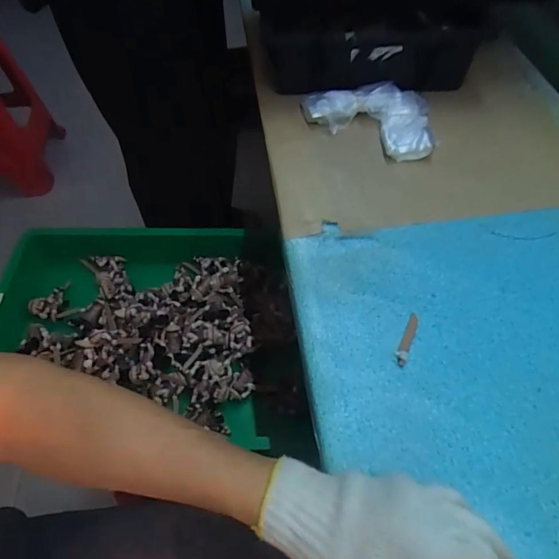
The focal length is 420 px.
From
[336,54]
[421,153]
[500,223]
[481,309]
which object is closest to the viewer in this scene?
[481,309]

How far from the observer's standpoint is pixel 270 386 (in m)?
0.626

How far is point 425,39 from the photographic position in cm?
55.7

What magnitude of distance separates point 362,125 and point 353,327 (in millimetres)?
313

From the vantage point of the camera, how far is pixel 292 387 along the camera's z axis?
0.623 m

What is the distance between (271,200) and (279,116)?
77.7 cm

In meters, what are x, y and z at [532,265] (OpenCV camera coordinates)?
(0.272, -0.015, 0.454)

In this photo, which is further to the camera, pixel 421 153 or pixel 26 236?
pixel 26 236

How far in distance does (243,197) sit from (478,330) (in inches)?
41.34

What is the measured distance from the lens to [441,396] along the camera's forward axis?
376mm

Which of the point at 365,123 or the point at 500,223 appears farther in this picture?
the point at 365,123

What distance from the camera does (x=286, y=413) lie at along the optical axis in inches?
24.37

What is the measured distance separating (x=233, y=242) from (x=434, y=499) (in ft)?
1.750

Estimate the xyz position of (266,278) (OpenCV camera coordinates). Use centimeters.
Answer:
(-2.3, -0.2, 72.0)

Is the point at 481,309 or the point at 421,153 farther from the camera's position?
the point at 421,153

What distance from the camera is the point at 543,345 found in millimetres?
402

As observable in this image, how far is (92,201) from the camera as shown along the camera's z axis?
1.810 m

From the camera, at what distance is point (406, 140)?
543mm

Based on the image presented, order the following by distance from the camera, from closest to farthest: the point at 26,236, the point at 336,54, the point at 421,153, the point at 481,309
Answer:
the point at 481,309 < the point at 421,153 < the point at 336,54 < the point at 26,236

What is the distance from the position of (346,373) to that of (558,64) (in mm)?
1377

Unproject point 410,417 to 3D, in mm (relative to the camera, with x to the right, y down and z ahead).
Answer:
(114, 120, 368)

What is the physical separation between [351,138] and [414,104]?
0.107 metres

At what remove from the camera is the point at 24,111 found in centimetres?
154.6
